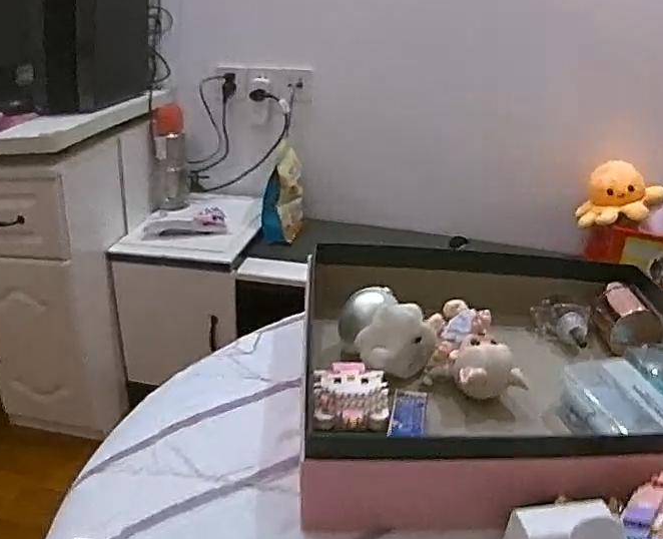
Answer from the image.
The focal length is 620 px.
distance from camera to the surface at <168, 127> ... 1.45 m
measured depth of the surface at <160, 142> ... 1.45 m
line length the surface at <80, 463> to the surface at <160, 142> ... 0.78 m
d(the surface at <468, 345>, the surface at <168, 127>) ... 1.23 m
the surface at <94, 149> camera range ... 1.21 m
